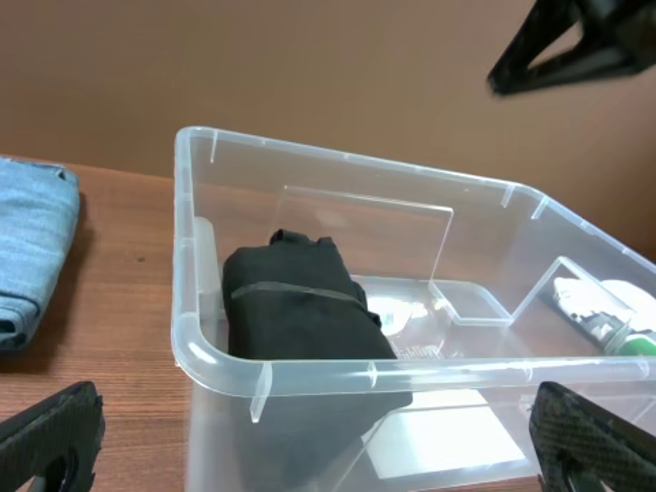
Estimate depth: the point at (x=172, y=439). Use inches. 10.7 in, roughly.
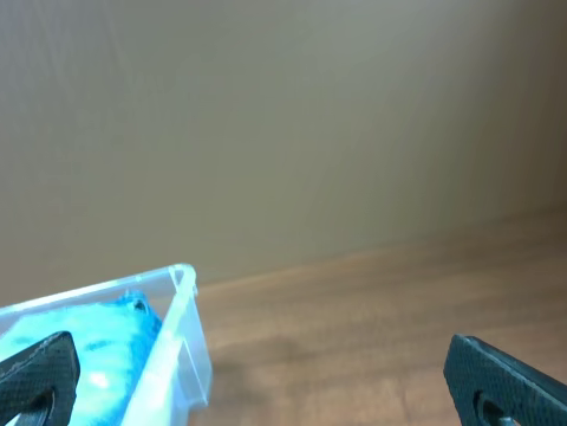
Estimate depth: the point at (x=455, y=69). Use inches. 21.8 in, roughly.
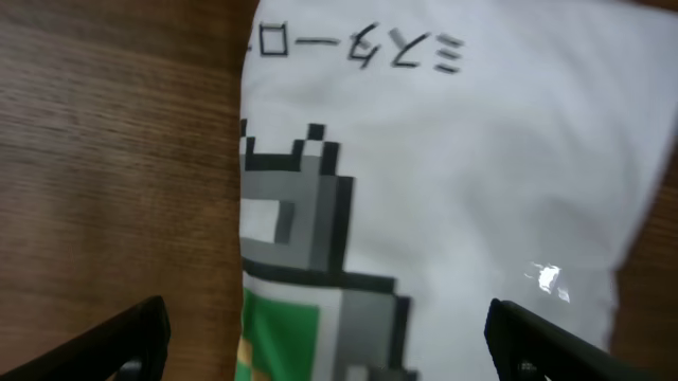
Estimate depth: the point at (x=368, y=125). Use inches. 5.2 in, roughly.
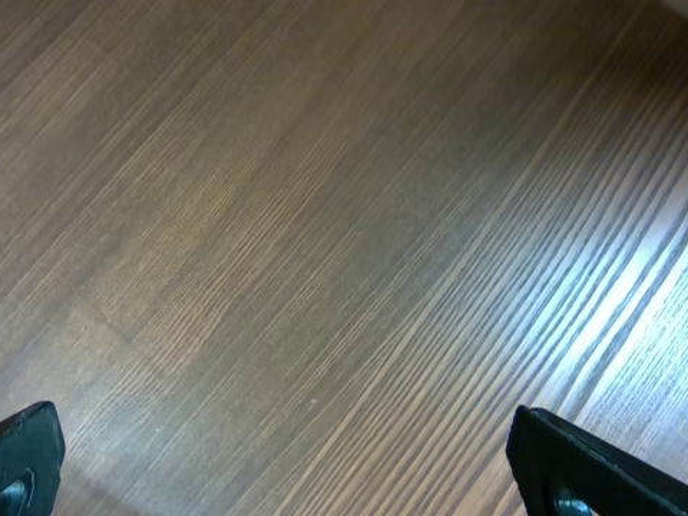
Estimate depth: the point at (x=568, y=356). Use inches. 14.8 in, roughly.
